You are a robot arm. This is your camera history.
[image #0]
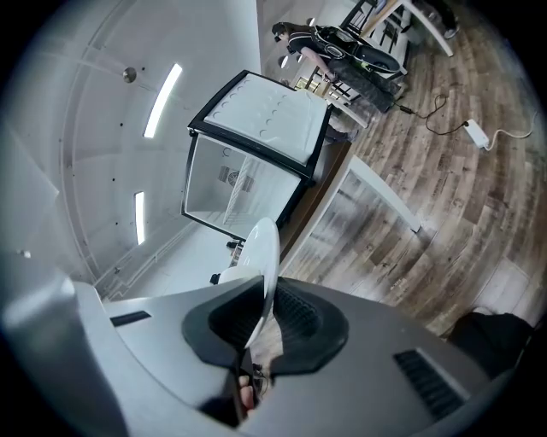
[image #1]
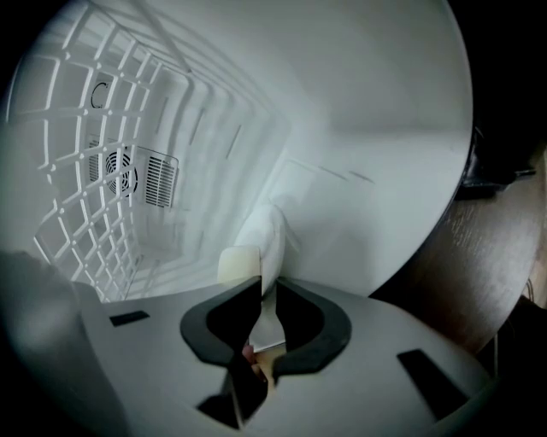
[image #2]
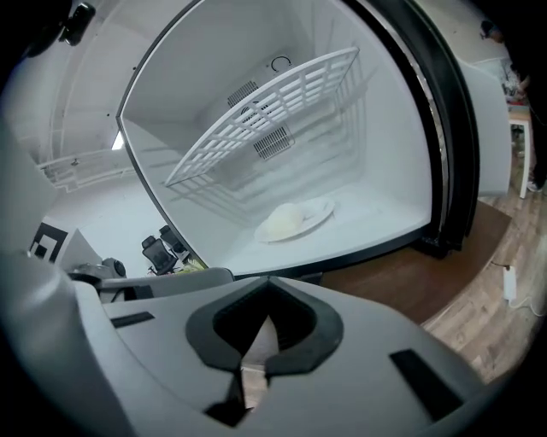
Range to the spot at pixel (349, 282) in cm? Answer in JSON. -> {"result_cm": 15.6}
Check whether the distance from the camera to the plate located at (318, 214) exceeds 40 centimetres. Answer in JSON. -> {"result": false}
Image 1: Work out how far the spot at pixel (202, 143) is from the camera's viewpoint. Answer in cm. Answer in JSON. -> {"result_cm": 16.4}
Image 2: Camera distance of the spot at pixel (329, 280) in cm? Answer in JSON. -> {"result_cm": 17.7}
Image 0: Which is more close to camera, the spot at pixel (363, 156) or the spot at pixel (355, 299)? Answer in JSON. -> {"result": "spot at pixel (355, 299)"}
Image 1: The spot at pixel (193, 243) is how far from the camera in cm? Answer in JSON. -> {"result_cm": 25.5}
